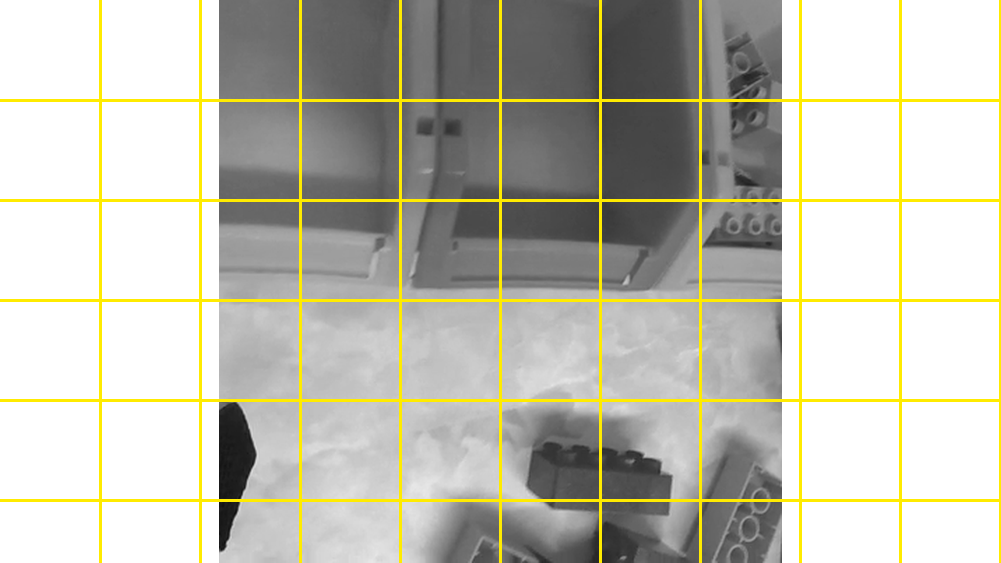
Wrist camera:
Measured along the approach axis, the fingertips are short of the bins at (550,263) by 6.0 in.
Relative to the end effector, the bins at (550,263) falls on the right.
